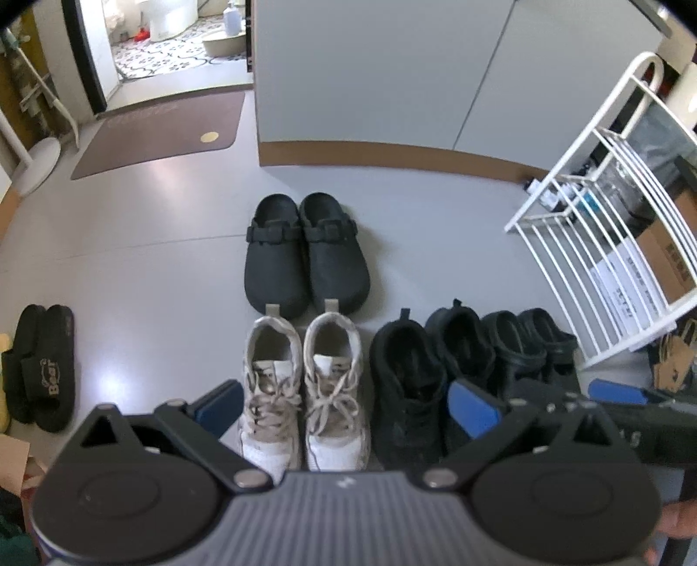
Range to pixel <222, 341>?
Looks like 0.566 m.
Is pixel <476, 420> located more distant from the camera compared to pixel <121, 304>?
no
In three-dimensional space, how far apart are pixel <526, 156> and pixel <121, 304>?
Around 1.120 m.
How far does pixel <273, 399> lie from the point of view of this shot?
Pixel <273, 399> sits about 0.426 m away.
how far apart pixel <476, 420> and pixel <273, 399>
It comes to 0.358 m.
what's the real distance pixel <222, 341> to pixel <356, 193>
About 0.469 m, straight-line.
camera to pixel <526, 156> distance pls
That's 0.774 m.
